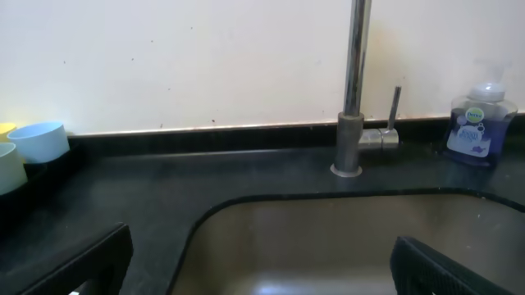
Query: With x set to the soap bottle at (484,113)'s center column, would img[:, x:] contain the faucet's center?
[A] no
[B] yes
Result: A
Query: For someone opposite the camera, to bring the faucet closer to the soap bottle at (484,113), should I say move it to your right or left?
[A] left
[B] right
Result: A
